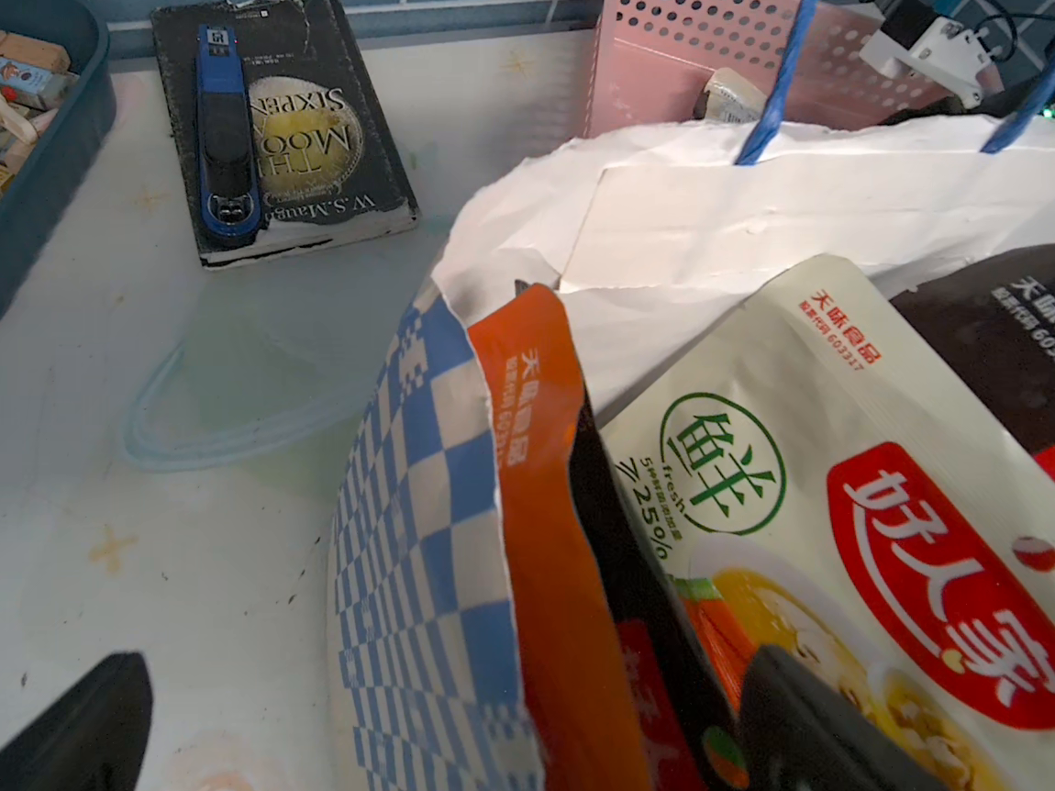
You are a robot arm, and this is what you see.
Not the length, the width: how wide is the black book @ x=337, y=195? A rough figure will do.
Roughly 0.15 m.
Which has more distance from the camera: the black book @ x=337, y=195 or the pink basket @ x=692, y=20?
The pink basket is deeper.
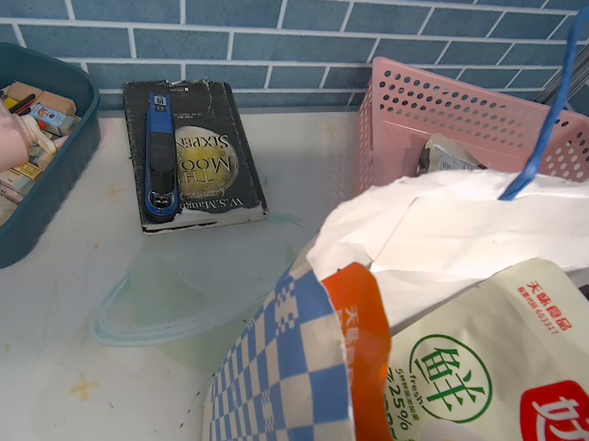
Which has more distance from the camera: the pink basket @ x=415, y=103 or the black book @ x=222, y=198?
The pink basket is deeper.
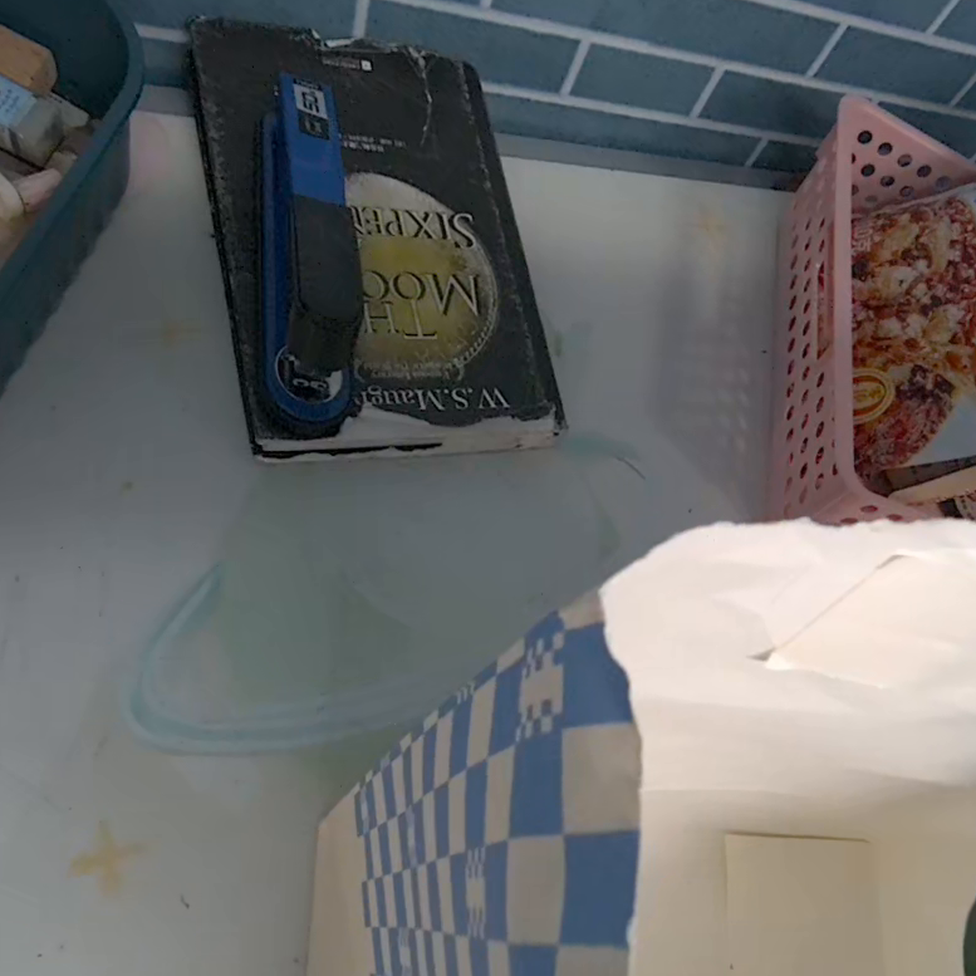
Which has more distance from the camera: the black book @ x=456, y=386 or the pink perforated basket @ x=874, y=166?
The pink perforated basket is deeper.
